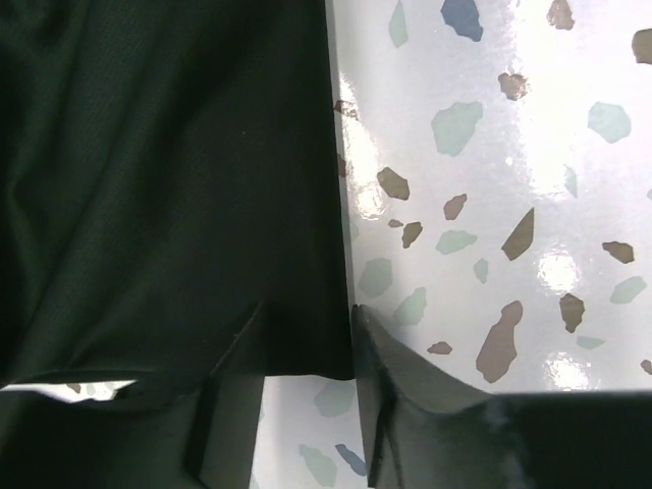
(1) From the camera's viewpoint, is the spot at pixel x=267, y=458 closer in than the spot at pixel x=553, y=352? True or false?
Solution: False.
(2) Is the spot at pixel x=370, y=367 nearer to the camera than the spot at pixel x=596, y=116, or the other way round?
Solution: The spot at pixel x=370, y=367.
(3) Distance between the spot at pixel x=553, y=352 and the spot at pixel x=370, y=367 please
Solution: 82 millimeters.
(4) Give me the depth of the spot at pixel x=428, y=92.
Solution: 137 millimeters.
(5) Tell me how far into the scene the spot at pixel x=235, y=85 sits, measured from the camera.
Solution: 142 millimeters.
